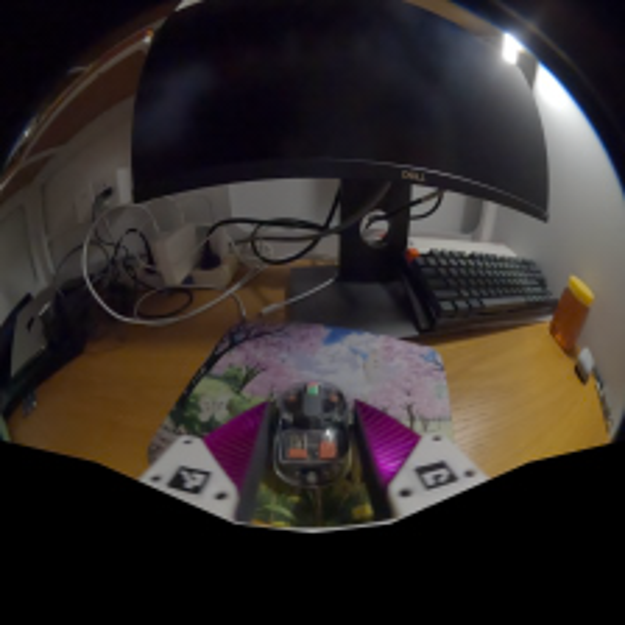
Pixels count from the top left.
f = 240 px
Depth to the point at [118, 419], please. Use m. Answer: 0.175
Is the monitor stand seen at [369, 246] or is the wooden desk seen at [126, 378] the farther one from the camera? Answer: monitor stand
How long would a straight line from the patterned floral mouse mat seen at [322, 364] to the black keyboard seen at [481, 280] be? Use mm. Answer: 264
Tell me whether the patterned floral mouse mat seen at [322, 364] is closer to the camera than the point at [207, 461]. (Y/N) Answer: N
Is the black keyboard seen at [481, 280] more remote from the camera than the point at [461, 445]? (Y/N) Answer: Y
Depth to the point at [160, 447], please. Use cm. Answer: 16.1
